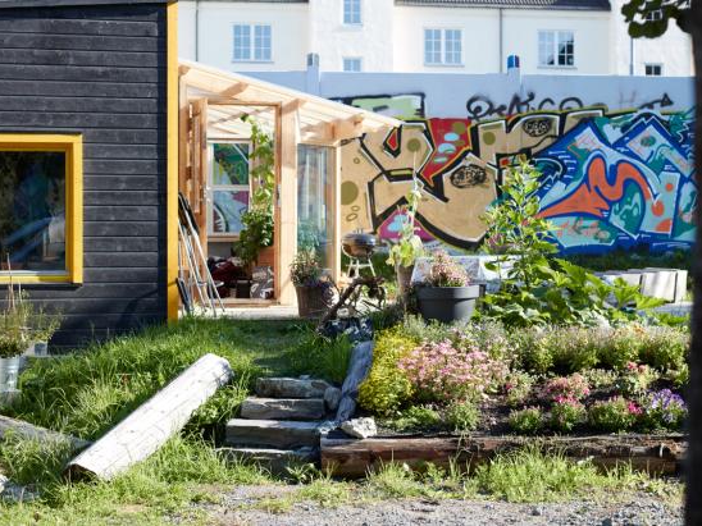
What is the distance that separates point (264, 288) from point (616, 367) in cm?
672

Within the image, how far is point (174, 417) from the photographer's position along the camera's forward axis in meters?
7.87

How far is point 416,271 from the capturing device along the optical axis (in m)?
10.0

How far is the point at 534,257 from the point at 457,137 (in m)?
12.3

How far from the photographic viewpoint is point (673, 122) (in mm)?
21987

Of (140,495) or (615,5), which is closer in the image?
(140,495)

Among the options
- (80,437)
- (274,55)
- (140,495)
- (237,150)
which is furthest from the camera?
(274,55)

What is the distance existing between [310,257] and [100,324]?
232 cm

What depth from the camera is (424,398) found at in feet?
26.2

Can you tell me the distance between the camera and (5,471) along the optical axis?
7786 millimetres

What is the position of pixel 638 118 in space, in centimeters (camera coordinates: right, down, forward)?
(567, -286, 2212)

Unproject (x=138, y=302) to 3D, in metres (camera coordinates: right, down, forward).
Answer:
(-2.07, 0.39, 11.02)

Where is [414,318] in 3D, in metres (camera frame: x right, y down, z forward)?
(0.53, 0.46, 9.31)

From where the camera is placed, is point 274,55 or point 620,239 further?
point 274,55

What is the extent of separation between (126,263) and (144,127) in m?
1.33

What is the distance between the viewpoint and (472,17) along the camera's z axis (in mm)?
35479

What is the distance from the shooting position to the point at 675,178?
2211 centimetres

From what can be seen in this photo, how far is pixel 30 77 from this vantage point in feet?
35.6

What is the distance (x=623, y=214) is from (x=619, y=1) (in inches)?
605

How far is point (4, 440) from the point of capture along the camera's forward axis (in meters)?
8.30

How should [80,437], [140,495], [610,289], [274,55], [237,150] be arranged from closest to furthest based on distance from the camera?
[140,495] → [80,437] → [610,289] → [237,150] → [274,55]

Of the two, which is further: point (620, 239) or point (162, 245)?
point (620, 239)

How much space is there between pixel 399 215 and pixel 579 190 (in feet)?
11.8
